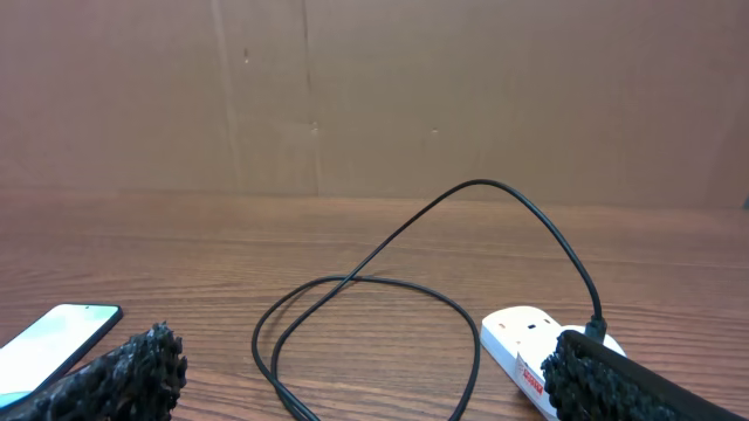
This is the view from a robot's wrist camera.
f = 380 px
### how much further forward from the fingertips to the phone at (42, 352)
17.5 centimeters.

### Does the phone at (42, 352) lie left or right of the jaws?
Left.

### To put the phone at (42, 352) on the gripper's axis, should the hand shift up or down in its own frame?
Down.

